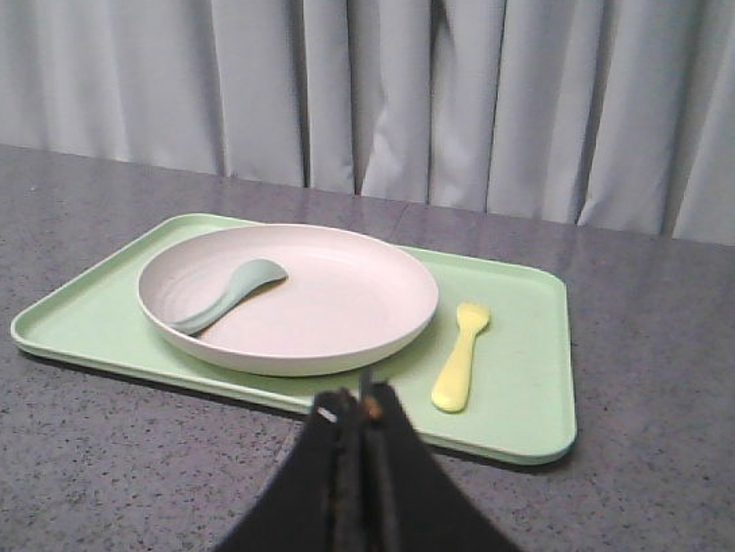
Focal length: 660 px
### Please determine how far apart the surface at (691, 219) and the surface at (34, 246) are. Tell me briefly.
Looks like 67.4 cm.

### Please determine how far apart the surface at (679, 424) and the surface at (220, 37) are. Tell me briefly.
Looks like 61.1 cm.

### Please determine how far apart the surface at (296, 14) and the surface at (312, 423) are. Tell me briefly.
Looks like 73.1 cm.

